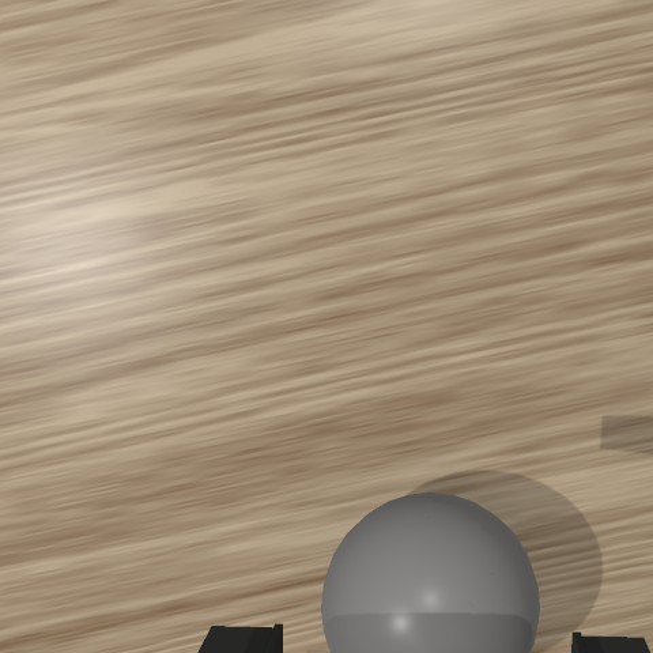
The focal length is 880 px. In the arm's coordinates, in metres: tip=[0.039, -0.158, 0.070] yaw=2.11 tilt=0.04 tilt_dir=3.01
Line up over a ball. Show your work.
Ball: at (430, 582)
Going straight down, the gripper lands at: (421, 421)
Offset right in the image ≈ 0.002 m
Offset up in the image ≈ -0.029 m
Image right, in the arm's axes = (cos(yaw), sin(yaw)) = (cos(2.11), sin(2.11)) = (-0.513, 0.858)
Image up, in the arm's axes = (-sin(yaw), cos(yaw)) = (-0.858, -0.513)
Move = offset right × image right + offset up × image up = 0.002 × (-0.513, 0.858) + (-0.029) × (-0.858, -0.513) = (0.024, 0.017) m
Target = tip + move = (0.039, -0.158) + (0.024, 0.017) = (0.063, -0.141) m
Distance to move = √(0.024² + 0.017²) = 0.029 m
Lined up to begin with (within 0.02 m)? 0.029 ≥ 0.02, so no
